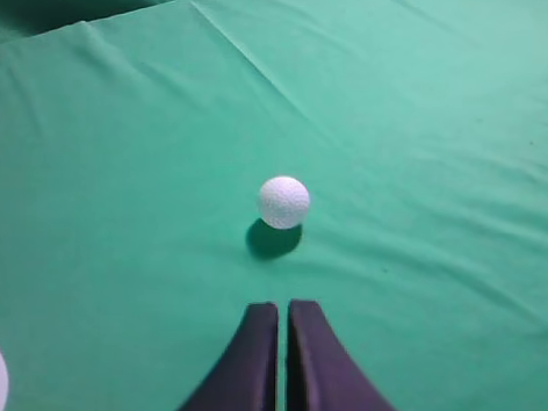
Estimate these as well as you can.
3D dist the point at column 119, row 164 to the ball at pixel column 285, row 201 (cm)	17.1
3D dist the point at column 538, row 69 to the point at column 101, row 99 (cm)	45.2
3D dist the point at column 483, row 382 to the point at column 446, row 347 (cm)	2.9
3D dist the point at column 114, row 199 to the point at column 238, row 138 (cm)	12.6
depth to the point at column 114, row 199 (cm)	47.0
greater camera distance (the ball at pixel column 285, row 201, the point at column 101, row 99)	point at column 101, row 99
